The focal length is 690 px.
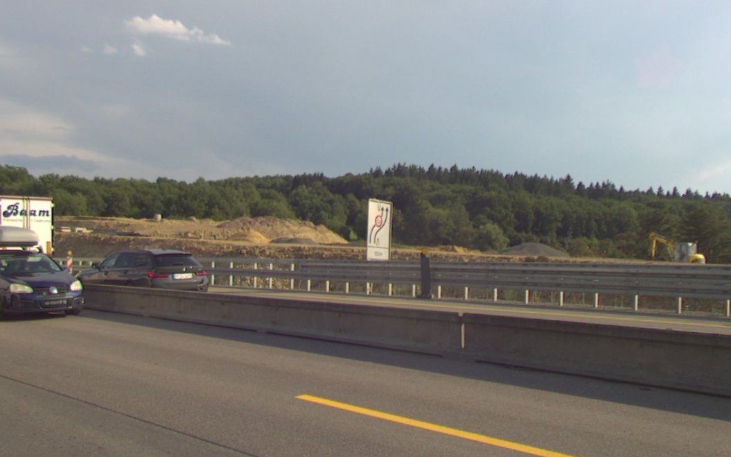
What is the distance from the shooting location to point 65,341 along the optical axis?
10.6 meters

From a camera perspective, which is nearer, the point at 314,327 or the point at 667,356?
the point at 667,356

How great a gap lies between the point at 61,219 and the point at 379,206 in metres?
16.6

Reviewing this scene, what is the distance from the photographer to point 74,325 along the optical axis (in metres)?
13.3

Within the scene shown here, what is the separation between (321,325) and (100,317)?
21.3ft

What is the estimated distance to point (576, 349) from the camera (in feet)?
25.6

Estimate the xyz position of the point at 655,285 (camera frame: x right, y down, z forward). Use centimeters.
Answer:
(671, 128, 1656)

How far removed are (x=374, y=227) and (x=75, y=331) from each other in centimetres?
1287

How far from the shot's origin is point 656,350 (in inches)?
287

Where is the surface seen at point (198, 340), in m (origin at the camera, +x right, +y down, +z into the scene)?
(-2.67, 1.74, 10.88)

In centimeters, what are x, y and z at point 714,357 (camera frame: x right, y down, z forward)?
(335, 121, 689)

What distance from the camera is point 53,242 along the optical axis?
31.5 m

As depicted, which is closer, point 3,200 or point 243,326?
point 243,326

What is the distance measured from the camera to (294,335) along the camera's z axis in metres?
11.0

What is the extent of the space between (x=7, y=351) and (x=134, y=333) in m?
2.58

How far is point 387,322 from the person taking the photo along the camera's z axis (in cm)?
984

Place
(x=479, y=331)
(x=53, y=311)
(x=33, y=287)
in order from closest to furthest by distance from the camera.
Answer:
1. (x=479, y=331)
2. (x=33, y=287)
3. (x=53, y=311)

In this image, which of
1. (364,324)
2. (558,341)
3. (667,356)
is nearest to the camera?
(667,356)

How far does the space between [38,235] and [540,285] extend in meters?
23.3

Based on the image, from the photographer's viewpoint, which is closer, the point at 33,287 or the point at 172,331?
the point at 172,331

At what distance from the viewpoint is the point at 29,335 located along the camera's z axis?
11577 millimetres

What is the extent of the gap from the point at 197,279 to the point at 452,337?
765cm

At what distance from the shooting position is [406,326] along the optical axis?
9.58 metres
